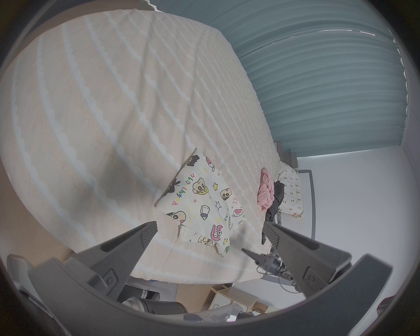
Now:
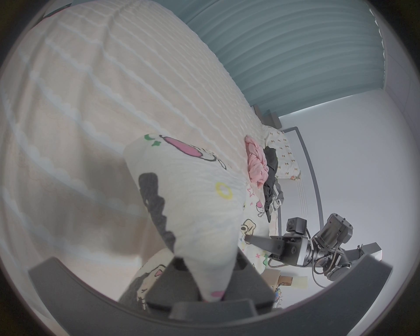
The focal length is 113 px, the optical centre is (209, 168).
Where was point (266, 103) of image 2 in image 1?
[288, 142]
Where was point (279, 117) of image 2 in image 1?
[297, 158]
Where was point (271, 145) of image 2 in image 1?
[283, 180]
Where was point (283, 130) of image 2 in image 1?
[297, 170]
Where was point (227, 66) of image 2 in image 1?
[263, 103]
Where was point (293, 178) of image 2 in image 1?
[295, 215]
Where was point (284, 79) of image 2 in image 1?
[309, 125]
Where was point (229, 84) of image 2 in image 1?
[261, 122]
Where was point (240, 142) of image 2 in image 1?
[257, 172]
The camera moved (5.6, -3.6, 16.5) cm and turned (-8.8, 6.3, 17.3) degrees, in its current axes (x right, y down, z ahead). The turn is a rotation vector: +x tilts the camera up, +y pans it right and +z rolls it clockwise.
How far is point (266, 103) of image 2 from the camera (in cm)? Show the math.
In image 1: (288, 142)
Lens distortion: too large to triangulate
Estimated depth ~ 144.7 cm
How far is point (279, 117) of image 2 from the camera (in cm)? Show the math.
In image 1: (297, 158)
Lens distortion: too large to triangulate
Estimated depth ~ 153.6 cm
